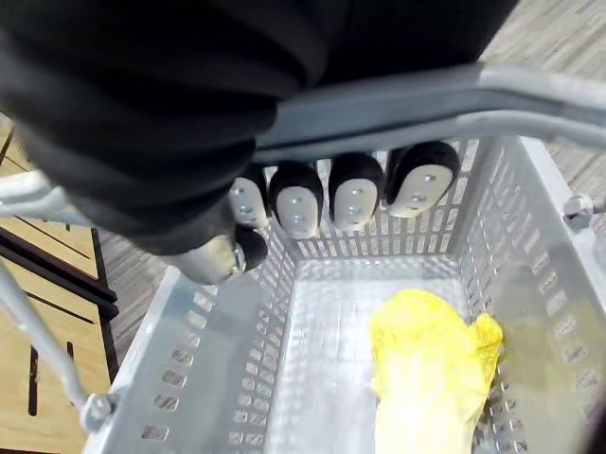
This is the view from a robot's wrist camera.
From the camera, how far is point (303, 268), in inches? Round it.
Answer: It's about 15 in away.
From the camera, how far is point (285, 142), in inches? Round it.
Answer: It's about 3 in away.
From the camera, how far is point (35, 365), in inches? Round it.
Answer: It's about 32 in away.
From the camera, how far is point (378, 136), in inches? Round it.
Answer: It's about 3 in away.
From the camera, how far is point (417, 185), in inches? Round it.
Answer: It's about 3 in away.
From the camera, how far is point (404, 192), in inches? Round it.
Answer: It's about 4 in away.
